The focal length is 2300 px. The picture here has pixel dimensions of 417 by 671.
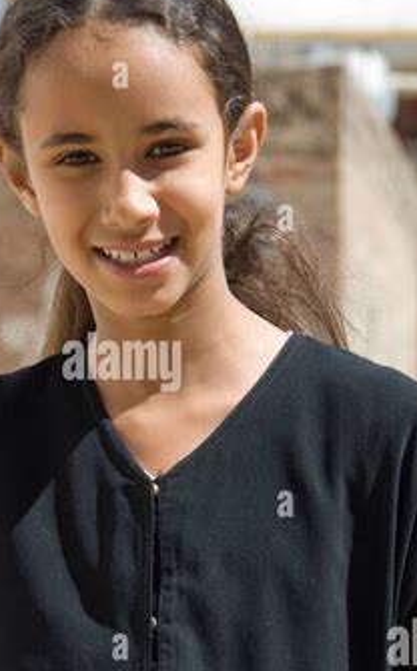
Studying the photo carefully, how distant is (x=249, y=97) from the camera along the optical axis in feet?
8.92

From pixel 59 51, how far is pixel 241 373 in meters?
0.42

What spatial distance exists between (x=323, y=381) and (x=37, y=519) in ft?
1.16

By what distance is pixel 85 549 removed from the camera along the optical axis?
2508 mm

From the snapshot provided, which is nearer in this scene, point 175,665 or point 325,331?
point 175,665

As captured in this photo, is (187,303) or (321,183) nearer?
(187,303)

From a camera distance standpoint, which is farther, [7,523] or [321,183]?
[321,183]

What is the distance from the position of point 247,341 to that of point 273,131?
1858cm

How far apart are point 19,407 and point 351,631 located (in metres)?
0.47

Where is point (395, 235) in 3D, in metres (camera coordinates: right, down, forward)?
(2.08, -1.11, 25.62)

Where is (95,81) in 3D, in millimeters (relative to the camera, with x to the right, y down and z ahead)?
(-125, -281, 2543)

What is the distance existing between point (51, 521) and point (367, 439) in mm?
362

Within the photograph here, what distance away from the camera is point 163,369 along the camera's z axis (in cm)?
264

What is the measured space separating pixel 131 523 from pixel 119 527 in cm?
1

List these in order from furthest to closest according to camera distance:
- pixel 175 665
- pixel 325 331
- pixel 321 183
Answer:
pixel 321 183, pixel 325 331, pixel 175 665

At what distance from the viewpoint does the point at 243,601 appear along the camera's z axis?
246cm

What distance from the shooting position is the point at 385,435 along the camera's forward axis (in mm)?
2513

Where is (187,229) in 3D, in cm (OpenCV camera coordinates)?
(-2, -12, 258)

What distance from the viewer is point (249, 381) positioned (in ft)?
8.56

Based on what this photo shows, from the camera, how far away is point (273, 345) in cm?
266

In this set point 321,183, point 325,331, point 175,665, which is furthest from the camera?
point 321,183

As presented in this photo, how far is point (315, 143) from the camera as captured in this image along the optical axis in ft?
69.5

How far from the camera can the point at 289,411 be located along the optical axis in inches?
100
